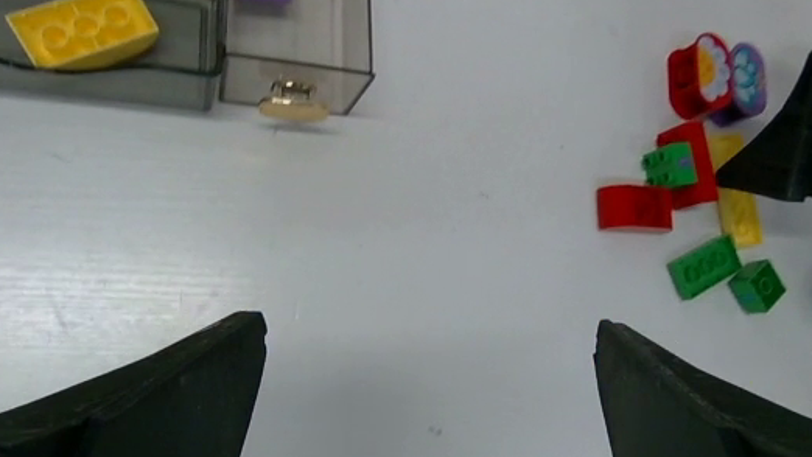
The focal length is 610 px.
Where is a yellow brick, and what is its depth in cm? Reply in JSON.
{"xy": [94, 30], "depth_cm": 32.0}
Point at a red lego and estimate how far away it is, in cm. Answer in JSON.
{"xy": [626, 205], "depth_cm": 44.3}
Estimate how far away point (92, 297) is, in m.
0.32
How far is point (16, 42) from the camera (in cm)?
32.4
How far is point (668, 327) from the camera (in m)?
0.47
